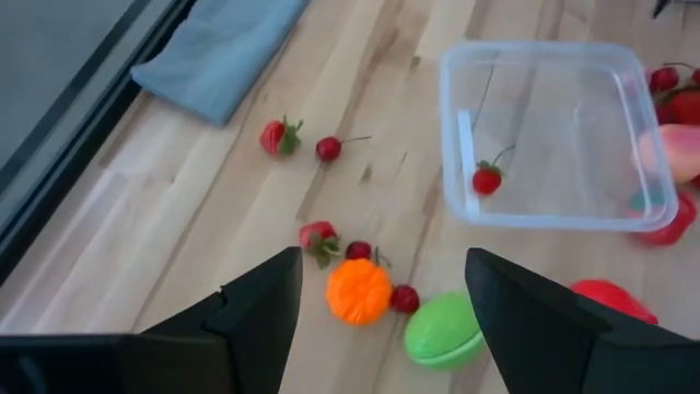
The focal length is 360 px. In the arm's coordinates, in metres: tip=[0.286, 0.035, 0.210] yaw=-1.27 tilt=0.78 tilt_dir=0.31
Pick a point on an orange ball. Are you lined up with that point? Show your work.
Orange ball: pixel (359, 290)
Where the gripper would land, going straight down: (371, 321)
Error right in the picture ≈ -0.009 m
Error up in the picture ≈ 0.023 m
Picture right, in the arm's axes = (cos(yaw), sin(yaw)) = (cos(-1.27), sin(-1.27)) = (0.296, -0.955)
Picture up, in the arm's axes = (-sin(yaw), cos(yaw)) = (0.955, 0.296)
Move = error right × picture right + error up × picture up = -0.009 × (0.296, -0.955) + 0.023 × (0.955, 0.296) = (0.019, 0.015) m
Goal = tip + move = (0.286, 0.035) + (0.019, 0.015) = (0.305, 0.050) m
Distance to move = √(0.019² + 0.015²) = 0.024 m
Lined up (within 0.02 m)? 0.024 ≥ 0.02, so no
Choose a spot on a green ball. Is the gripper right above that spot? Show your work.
Green ball: pixel (444, 329)
Where the gripper would land, going straight down: (371, 321)
Error right in the picture ≈ 0.055 m
Error up in the picture ≈ -0.006 m
Picture right, in the arm's axes = (cos(yaw), sin(yaw)) = (cos(-1.27), sin(-1.27)) = (0.296, -0.955)
Picture up, in the arm's axes = (-sin(yaw), cos(yaw)) = (0.955, 0.296)
Move = error right × picture right + error up × picture up = 0.055 × (0.296, -0.955) + (-0.006) × (0.955, 0.296) = (0.011, -0.054) m
Goal = tip + move = (0.286, 0.035) + (0.011, -0.054) = (0.297, -0.019) m
Distance to move = √(0.011² + (-0.054)²) = 0.055 m
Lined up (within 0.02 m)? 0.055 ≥ 0.02, so no
